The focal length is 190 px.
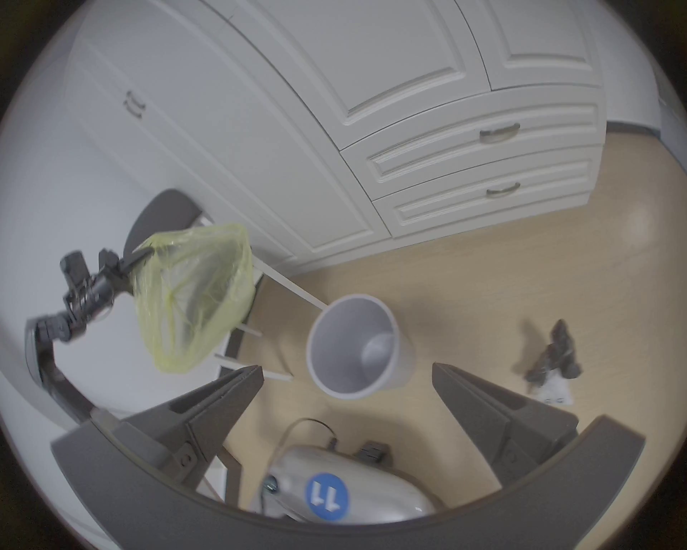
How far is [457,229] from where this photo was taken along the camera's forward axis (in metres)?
0.589

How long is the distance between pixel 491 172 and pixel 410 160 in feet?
0.763

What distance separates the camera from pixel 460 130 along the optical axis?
1.034 ft

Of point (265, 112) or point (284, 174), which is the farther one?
point (284, 174)

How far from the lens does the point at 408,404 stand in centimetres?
43.5

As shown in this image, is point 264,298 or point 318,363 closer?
point 318,363

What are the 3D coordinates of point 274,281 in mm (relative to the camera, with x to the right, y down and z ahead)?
(-456, 40, 1171)

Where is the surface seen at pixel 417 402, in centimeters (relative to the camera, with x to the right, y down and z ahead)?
(20.1, 34.5, 42.6)

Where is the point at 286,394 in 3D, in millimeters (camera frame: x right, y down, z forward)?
(-241, 493, 675)

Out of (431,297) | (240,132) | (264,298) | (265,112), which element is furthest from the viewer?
(264,298)

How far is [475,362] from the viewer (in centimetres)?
39.4

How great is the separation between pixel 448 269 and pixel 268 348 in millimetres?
897

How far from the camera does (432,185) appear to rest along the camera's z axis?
461mm

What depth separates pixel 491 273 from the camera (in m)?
0.476

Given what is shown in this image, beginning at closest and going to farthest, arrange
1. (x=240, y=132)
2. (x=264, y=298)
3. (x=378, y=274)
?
(x=240, y=132)
(x=378, y=274)
(x=264, y=298)

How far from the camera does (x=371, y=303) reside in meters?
0.413

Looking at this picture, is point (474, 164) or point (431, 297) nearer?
point (474, 164)

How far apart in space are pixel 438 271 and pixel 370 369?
1.284ft

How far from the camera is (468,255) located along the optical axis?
549 mm

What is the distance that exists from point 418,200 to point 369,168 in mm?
182

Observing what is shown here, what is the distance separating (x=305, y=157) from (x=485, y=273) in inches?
24.75

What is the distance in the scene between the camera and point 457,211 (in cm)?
51.7

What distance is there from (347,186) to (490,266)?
0.507m
